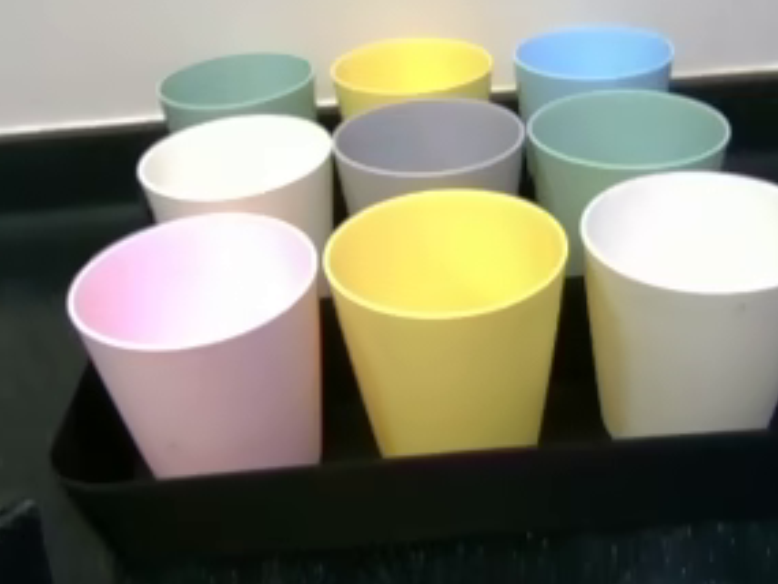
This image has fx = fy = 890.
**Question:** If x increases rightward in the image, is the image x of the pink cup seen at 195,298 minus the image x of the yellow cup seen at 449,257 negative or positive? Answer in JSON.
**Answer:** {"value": "negative"}

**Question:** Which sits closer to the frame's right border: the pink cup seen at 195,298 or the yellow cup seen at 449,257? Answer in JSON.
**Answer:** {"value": "the yellow cup"}

